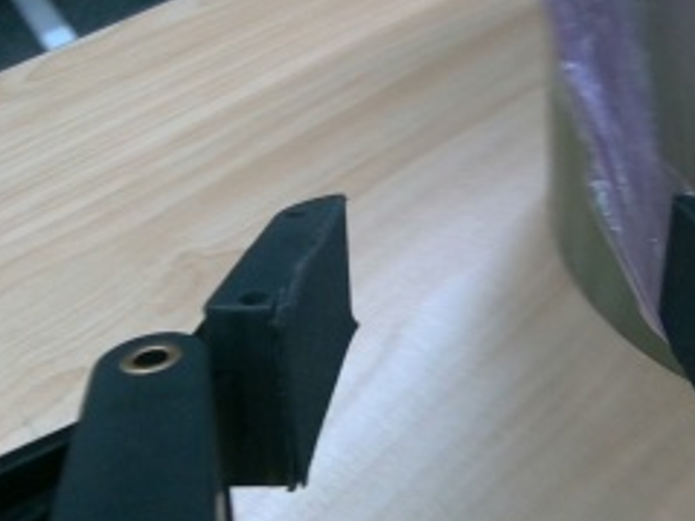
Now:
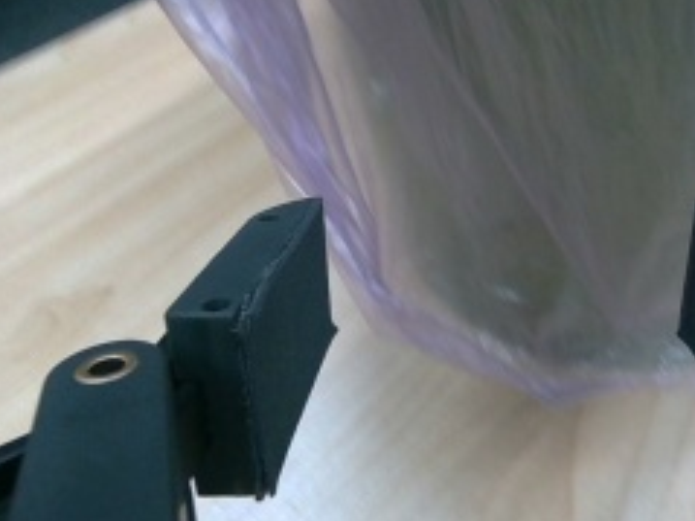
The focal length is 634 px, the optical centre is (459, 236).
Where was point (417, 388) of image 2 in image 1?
[569, 396]
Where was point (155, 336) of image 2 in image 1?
hidden
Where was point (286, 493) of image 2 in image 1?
[434, 488]
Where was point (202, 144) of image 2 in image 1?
[343, 110]
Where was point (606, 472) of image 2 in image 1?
out of view
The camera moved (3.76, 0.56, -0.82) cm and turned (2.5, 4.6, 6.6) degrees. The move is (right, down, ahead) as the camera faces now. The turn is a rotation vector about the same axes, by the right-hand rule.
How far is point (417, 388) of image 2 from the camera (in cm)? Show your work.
In image 1: (569, 396)
Lens distortion: small
Corrected for the turn = (569, 396) rotated by (-2.5, -4.6, -6.6) degrees = (537, 413)
Shift in x = 537 - 417 = 120 px
Pixels from centre = 537 - 459 = 78 px
Depth = (focal length * move right - pixels from centre * move ahead) / shift = (634 * 3.76 - 78 * (-0.82)) / 120 = (2383.84 - (-63.96)) / 120 = 2447.8 / 120 = 20.4 cm
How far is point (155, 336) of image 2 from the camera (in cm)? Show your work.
In image 1: hidden, so can't triangulate
Depth ~ 22.0 cm
